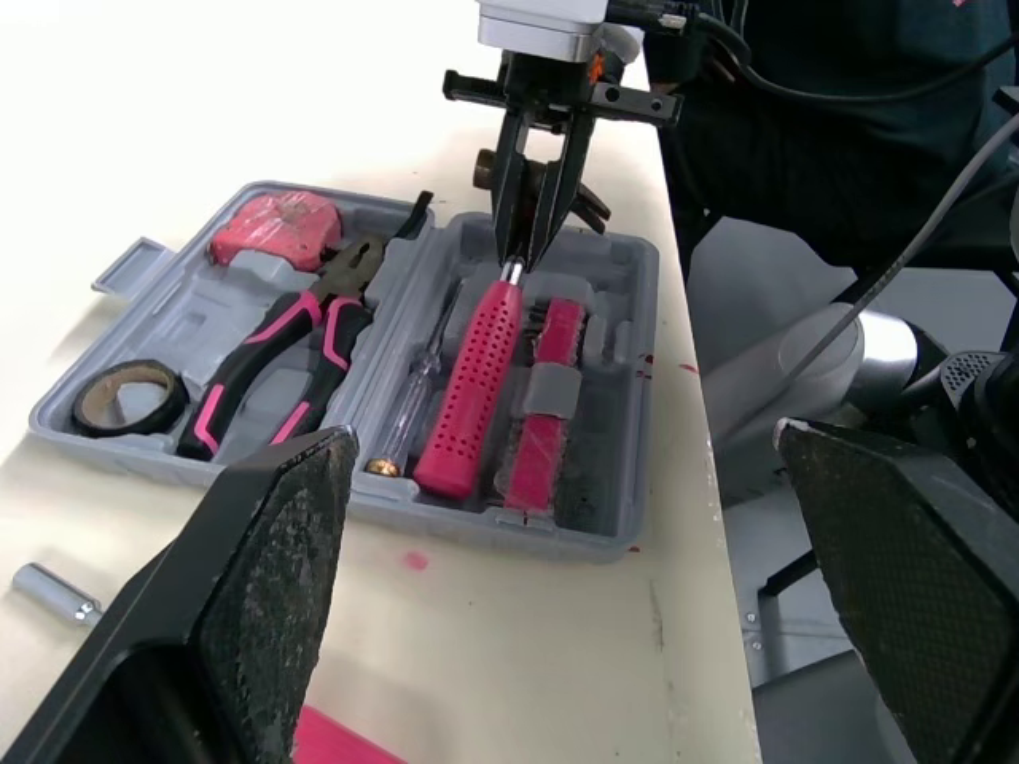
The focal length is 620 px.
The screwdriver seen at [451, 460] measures 21 mm across.
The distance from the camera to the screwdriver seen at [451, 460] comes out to 231 mm.
